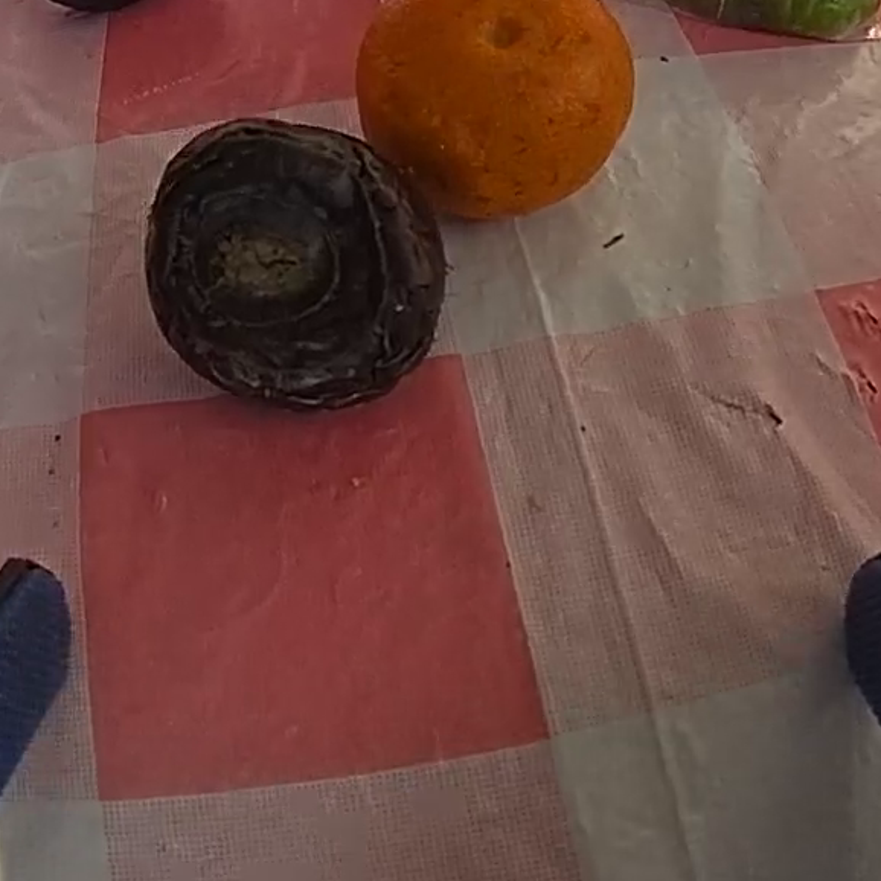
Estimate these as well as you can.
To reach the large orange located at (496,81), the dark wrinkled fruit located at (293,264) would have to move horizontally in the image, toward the right.
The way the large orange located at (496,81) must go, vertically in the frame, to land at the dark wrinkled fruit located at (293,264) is down.
